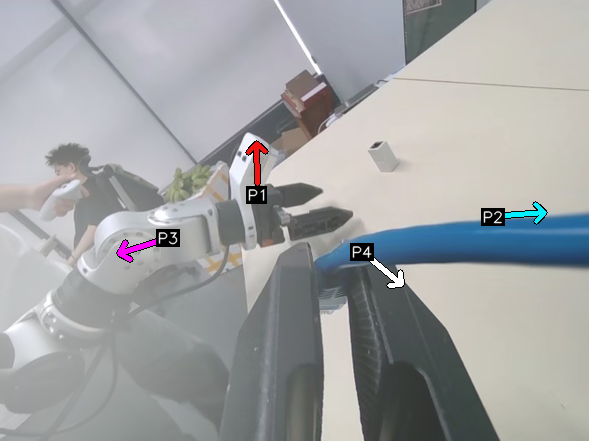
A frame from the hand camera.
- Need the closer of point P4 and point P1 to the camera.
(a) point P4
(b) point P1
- (a) point P4
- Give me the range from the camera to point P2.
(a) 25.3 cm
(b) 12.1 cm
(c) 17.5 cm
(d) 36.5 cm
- (a) 25.3 cm
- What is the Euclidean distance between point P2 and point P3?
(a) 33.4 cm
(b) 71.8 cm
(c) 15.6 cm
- (a) 33.4 cm
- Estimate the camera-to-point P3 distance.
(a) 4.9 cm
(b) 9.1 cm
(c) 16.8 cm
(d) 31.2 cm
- (d) 31.2 cm
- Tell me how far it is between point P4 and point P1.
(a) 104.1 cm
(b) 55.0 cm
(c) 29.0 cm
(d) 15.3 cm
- (c) 29.0 cm
